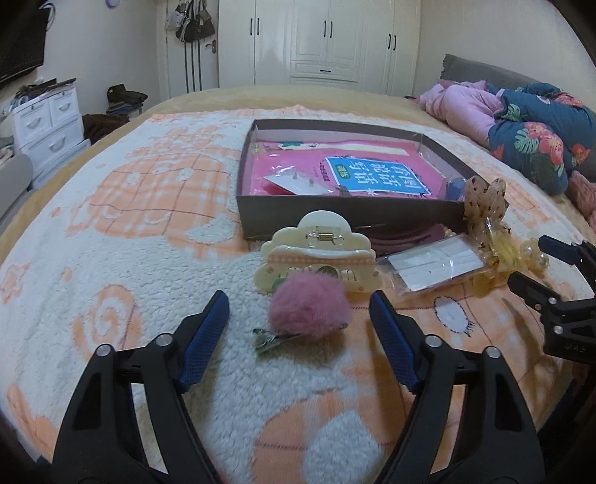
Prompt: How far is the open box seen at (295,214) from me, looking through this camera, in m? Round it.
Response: 0.16 meters

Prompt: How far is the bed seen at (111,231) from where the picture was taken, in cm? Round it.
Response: 16 centimeters

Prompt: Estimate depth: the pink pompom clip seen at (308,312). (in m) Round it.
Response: 0.09 meters

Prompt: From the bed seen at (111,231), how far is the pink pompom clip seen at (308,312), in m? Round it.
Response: 0.20 meters

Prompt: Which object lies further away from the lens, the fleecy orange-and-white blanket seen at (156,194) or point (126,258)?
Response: the fleecy orange-and-white blanket seen at (156,194)

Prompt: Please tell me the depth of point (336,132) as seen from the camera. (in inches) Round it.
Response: 13 inches

